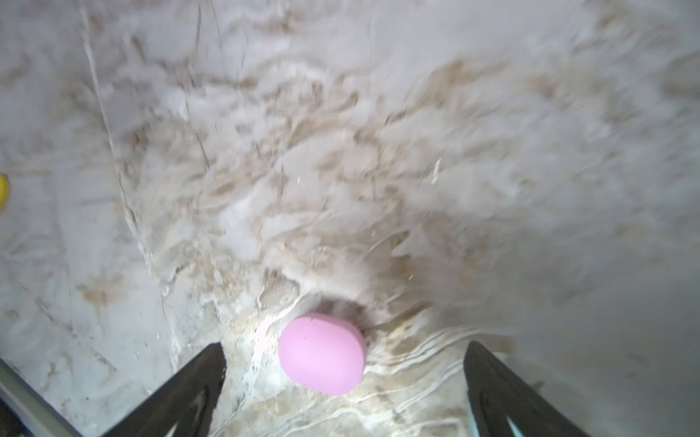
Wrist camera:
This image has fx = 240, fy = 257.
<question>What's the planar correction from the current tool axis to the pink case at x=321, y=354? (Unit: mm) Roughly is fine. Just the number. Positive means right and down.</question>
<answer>(-17, 64)</answer>
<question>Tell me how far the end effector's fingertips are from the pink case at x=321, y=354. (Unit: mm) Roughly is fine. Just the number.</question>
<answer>81</answer>
